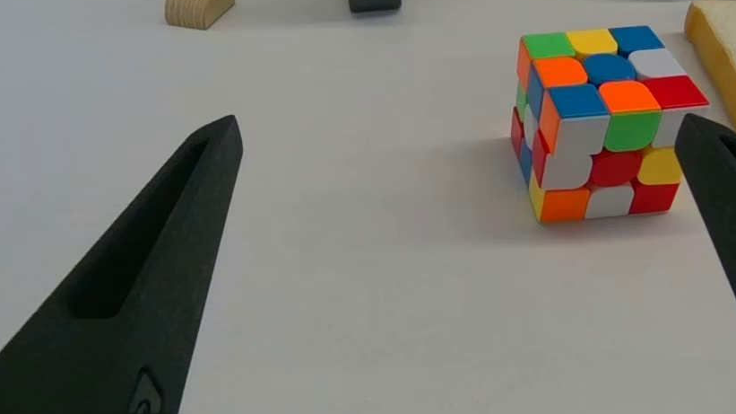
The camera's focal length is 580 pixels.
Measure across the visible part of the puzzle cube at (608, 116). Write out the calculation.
True size: about 7.5 cm
Endpoints: (602, 29), (616, 215)
Size in pixels = sqrt((616 - 602)^2 + (215 - 29)^2) = 187 px
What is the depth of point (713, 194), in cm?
10.7
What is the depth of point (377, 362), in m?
0.193
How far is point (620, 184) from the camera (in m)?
0.221
